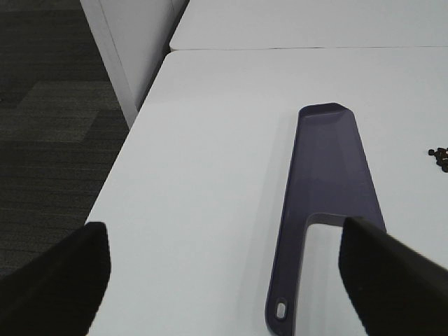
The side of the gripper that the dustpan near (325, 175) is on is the right.
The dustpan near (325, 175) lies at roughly 18.3 in from the camera.
